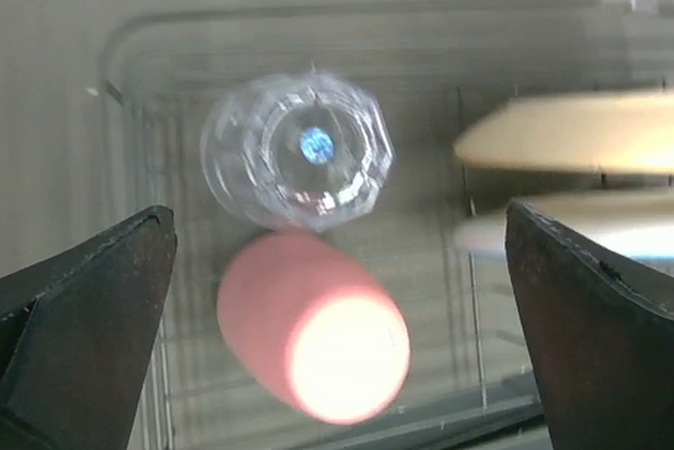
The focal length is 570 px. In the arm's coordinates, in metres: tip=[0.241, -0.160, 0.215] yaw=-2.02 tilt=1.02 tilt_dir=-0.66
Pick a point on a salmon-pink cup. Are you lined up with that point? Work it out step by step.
Salmon-pink cup: at (317, 330)
Where the gripper would land, going straight down: (269, 215)
Offset right in the image ≈ 0.008 m
Offset up in the image ≈ -0.038 m
Image right, in the arm's axes = (cos(yaw), sin(yaw)) = (cos(-2.02), sin(-2.02)) = (-0.434, -0.901)
Image up, in the arm's axes = (-sin(yaw), cos(yaw)) = (0.901, -0.434)
Move = offset right · image right + offset up · image up = 0.008 · (-0.434, -0.901) + (-0.038) · (0.901, -0.434) = (-0.038, 0.009) m
New position = tip + move = (0.241, -0.160) + (-0.038, 0.009) = (0.203, -0.151) m
Length of the move = √((-0.038)² + 0.009²) = 0.039 m
Lined up (within 0.02 m)? 0.039 ≥ 0.02, so no
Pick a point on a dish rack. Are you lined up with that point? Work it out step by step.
Dish rack: at (120, 107)
Where the gripper would land, going straight down: (269, 215)
Offset right in the image ≈ -0.065 m
Offset up in the image ≈ 0.060 m
Image right, in the arm's axes = (cos(yaw), sin(yaw)) = (cos(-2.02), sin(-2.02)) = (-0.434, -0.901)
Image up, in the arm's axes = (-sin(yaw), cos(yaw)) = (0.901, -0.434)
Move = offset right · image right + offset up · image up = -0.065 · (-0.434, -0.901) + 0.060 · (0.901, -0.434) = (0.082, 0.033) m
New position = tip + move = (0.241, -0.160) + (0.082, 0.033) = (0.323, -0.127) m
Length of the move = √(0.082² + 0.033²) = 0.088 m
Lined up (within 0.02 m)? 0.088 ≥ 0.02, so no
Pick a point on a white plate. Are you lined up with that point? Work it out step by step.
White plate: at (648, 221)
Where the gripper would land, going straight down: (269, 215)
Offset right in the image ≈ 0.132 m
Offset up in the image ≈ -0.002 m
Image right, in the arm's axes = (cos(yaw), sin(yaw)) = (cos(-2.02), sin(-2.02)) = (-0.434, -0.901)
Image up, in the arm's axes = (-sin(yaw), cos(yaw)) = (0.901, -0.434)
Move = offset right · image right + offset up · image up = 0.132 · (-0.434, -0.901) + (-0.002) · (0.901, -0.434) = (-0.059, -0.118) m
New position = tip + move = (0.241, -0.160) + (-0.059, -0.118) = (0.182, -0.278) m
Length of the move = √((-0.059)² + (-0.118)²) = 0.132 m
Lined up (within 0.02 m)? 0.132 ≥ 0.02, so no
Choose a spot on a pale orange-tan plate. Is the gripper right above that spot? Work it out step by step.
Pale orange-tan plate: at (635, 127)
Where the gripper would land, going straight down: (269, 215)
Offset right in the image ≈ 0.134 m
Offset up in the image ≈ 0.035 m
Image right, in the arm's axes = (cos(yaw), sin(yaw)) = (cos(-2.02), sin(-2.02)) = (-0.434, -0.901)
Image up, in the arm's axes = (-sin(yaw), cos(yaw)) = (0.901, -0.434)
Move = offset right · image right + offset up · image up = 0.134 · (-0.434, -0.901) + 0.035 · (0.901, -0.434) = (-0.027, -0.136) m
New position = tip + move = (0.241, -0.160) + (-0.027, -0.136) = (0.214, -0.296) m
Length of the move = √((-0.027)² + (-0.136)²) = 0.139 m
Lined up (within 0.02 m)? 0.139 ≥ 0.02, so no
